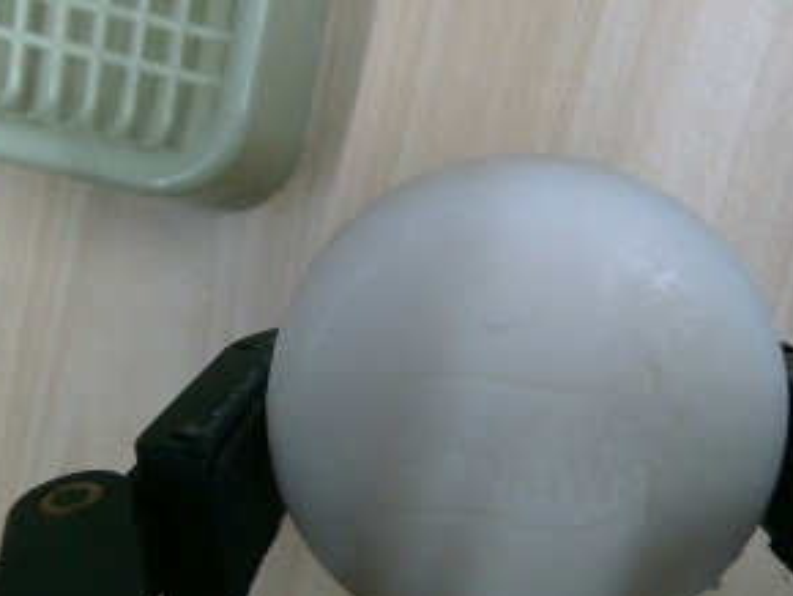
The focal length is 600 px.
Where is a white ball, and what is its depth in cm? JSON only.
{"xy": [529, 386], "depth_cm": 6.6}
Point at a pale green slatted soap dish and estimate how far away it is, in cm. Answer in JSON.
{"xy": [138, 94], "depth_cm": 13.8}
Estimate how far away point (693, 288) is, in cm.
6.7
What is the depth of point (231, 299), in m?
0.15
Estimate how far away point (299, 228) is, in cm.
15.0
